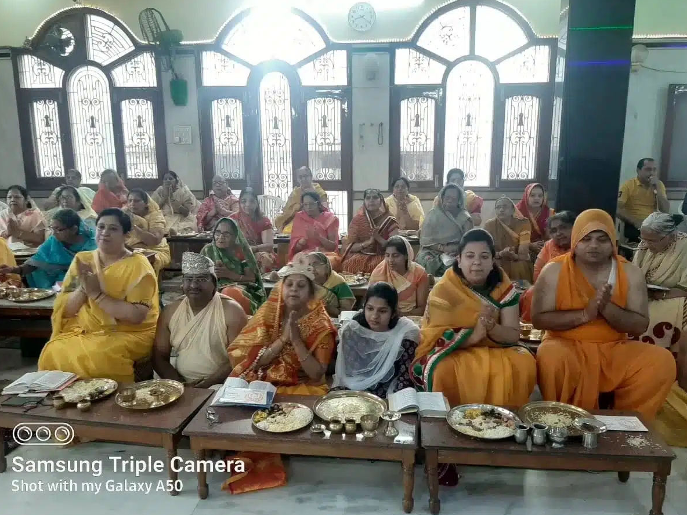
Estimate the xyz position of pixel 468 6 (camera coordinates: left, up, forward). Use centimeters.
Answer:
(-184, 369, 798)

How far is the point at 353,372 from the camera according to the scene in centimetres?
313

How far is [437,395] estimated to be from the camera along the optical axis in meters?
2.74

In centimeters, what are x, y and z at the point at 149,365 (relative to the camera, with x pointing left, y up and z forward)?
(130, -72, 362)

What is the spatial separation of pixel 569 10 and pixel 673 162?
5684mm

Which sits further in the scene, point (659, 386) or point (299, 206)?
point (299, 206)

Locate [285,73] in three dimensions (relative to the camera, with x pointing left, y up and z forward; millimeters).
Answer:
(897, 2828, 8331)

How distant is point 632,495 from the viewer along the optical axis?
2.70 metres

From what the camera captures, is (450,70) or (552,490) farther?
(450,70)

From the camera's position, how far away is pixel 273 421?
8.28 ft

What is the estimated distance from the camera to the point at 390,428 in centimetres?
245

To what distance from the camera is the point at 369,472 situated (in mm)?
2924

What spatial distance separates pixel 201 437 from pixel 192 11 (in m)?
7.58

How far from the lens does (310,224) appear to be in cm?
612

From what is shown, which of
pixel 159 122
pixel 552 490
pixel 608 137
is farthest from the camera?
pixel 159 122

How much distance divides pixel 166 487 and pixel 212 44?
7172 millimetres

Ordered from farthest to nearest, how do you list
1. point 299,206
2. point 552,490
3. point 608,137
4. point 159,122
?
point 159,122, point 299,206, point 608,137, point 552,490

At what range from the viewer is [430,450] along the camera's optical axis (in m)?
2.37

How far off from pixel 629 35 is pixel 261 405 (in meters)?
3.42

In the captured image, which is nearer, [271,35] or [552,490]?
[552,490]

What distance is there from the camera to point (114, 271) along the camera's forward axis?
11.5ft

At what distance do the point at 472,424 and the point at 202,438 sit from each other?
1236 mm

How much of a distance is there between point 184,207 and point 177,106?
1.86 meters
